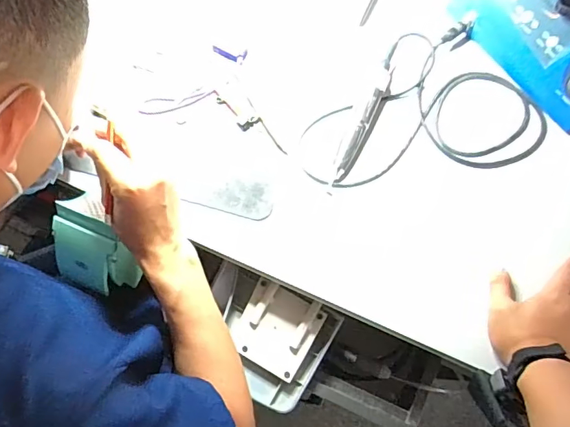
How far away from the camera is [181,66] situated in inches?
24.56

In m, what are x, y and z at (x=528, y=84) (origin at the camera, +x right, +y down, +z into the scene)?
(0.307, -0.161, 0.633)

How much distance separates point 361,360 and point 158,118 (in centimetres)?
43.0

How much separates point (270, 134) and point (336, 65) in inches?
5.00

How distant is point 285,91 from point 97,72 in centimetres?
24.7

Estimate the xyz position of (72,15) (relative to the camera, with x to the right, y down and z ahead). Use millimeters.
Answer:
(-123, -113, 268)

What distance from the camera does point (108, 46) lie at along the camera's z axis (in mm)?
614

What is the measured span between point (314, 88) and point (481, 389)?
407 mm

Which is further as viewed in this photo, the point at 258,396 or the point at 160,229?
the point at 258,396

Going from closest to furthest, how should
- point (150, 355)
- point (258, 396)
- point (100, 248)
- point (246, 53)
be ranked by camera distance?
1. point (150, 355)
2. point (100, 248)
3. point (258, 396)
4. point (246, 53)

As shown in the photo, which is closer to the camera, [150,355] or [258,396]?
[150,355]

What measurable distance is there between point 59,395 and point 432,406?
4.258 ft

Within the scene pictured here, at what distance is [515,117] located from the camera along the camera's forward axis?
635mm

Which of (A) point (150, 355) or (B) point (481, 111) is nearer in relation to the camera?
(A) point (150, 355)

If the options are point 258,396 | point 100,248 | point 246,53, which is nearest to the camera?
point 100,248

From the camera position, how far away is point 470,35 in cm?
66.3

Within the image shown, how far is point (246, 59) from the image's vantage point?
630mm

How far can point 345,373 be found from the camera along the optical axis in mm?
649

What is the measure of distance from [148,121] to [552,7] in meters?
0.51

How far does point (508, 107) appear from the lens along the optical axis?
0.64m

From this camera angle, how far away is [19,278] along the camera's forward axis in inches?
15.60

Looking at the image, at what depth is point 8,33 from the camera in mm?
236

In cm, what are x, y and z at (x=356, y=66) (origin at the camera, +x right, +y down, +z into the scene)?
(8.9, -18.7, 62.4)
